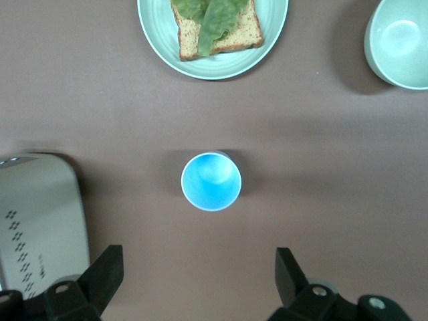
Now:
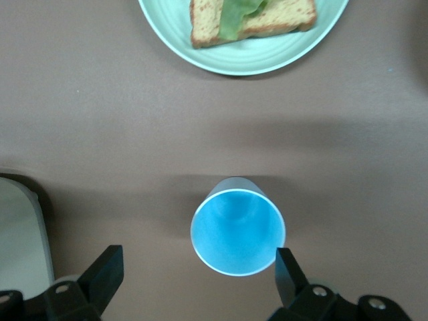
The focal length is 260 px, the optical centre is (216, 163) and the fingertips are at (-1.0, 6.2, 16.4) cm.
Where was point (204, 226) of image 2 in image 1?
[192, 183]
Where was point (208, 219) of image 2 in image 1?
[195, 179]
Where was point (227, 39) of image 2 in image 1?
[203, 55]
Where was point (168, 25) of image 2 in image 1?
[163, 44]
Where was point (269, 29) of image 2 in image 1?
[231, 48]
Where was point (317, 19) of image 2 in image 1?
[264, 40]
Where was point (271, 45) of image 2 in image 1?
[235, 58]
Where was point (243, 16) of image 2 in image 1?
[213, 40]
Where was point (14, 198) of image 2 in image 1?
[56, 170]
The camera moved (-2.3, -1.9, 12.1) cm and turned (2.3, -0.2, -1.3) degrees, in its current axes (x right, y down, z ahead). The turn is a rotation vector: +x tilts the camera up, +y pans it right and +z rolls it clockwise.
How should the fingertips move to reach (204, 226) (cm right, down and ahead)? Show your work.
Match in image 1: (192, 183)
Lens distortion: small
Without the rotation = (192, 183) rotated by (-2.3, 0.2, 1.3) degrees = (192, 193)
Parallax in y = 193 - 226 = -33 px
Pixels from centre = 193 - 163 = 30 px
Depth = (focal length · move down - pixels from centre · move ahead) / parallax = (260 · (-1.9) - 30 · 12.1) / (-33) = (-494 - 363) / (-33) = -857 / (-33) = 26.0 cm
Right of the camera = (x - centre x) · depth / focal length = (204 - 216) · 26.0 / 260 = -1.2 cm
Down from the camera = (y - centre y) · depth / focal length = (226 - 163) · 26.0 / 260 = 6.3 cm
Offset = (right, down, depth) - fingertips = (-1.2, 6.3, 26.0) - (-1.0, 6.2, 16.4) = (-0.2, 0.1, 9.6) cm
Between the fingers? no
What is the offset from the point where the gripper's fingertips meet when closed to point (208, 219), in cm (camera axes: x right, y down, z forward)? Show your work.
Match in image 1: (195, 179)
Lens distortion: small
Without the rotation = (195, 179) rotated by (-2.3, 0.2, 1.3) degrees = (195, 189)
Parallax in y = 189 - 219 = -30 px
Pixels from centre = 189 - 163 = 26 px
Depth = (focal length · move down - pixels from centre · move ahead) / parallax = (260 · (-1.9) - 26 · 12.1) / (-30) = (-494 - 314.6) / (-30) = -808.6 / (-30) = 27.0 cm
Right of the camera = (x - centre x) · depth / focal length = (208 - 216) · 27.0 / 260 = -0.8 cm
Down from the camera = (y - centre y) · depth / focal length = (219 - 163) · 27.0 / 260 = 5.8 cm
Offset = (right, down, depth) - fingertips = (-0.8, 5.8, 27.0) - (-1.0, 6.2, 16.4) = (0.2, -0.4, 10.6) cm
Between the fingers? no
